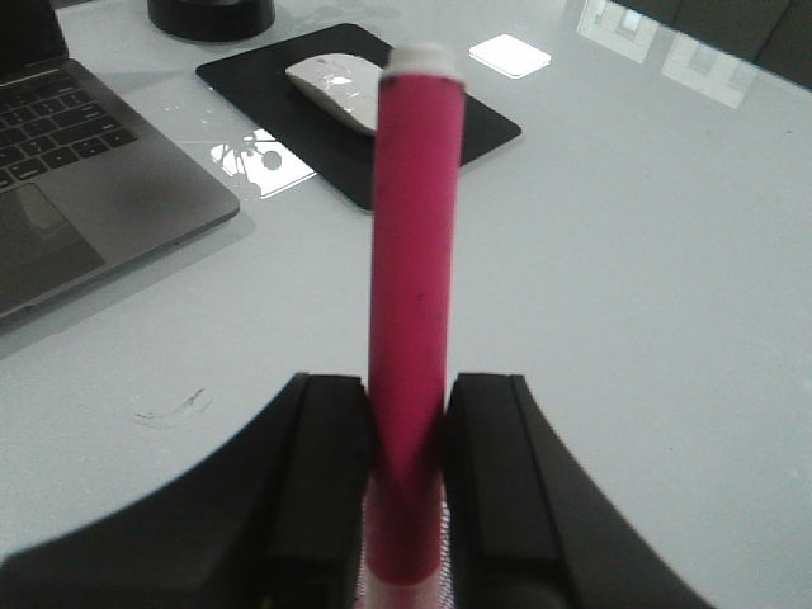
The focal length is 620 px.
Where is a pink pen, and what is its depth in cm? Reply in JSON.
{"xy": [421, 95], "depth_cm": 9.2}
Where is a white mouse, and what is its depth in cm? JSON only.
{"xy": [339, 81], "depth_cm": 45.5}
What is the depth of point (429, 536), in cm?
11.4
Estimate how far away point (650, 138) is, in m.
0.498
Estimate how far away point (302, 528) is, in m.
0.075
